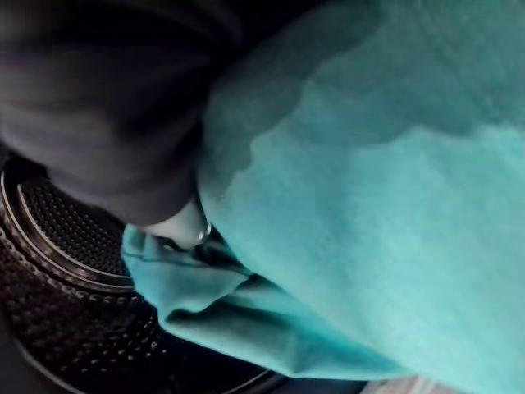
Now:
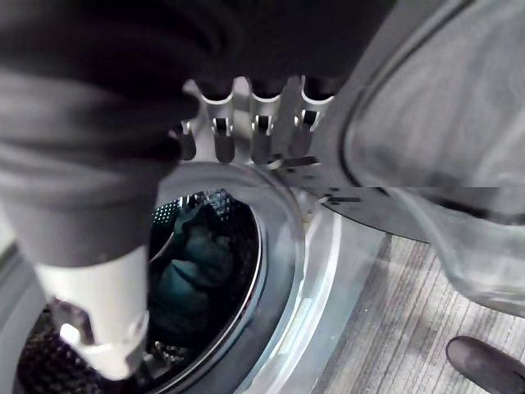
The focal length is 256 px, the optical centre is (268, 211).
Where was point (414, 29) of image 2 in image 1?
moved
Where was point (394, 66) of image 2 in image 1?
moved
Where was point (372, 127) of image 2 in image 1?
moved
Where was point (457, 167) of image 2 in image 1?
moved
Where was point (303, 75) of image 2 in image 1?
moved
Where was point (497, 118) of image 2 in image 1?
moved
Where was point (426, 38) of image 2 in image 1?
moved
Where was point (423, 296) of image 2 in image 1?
moved
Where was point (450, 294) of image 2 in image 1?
moved
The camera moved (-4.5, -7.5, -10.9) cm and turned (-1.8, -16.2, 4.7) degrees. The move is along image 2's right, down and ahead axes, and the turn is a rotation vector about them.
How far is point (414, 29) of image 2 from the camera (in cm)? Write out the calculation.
Same point in image 1: it moved, so can't triangulate
Estimated depth ≈ 4.3 cm
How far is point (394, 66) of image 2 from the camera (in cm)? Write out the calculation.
Same point in image 1: it moved, so can't triangulate
Estimated depth ≈ 4.8 cm
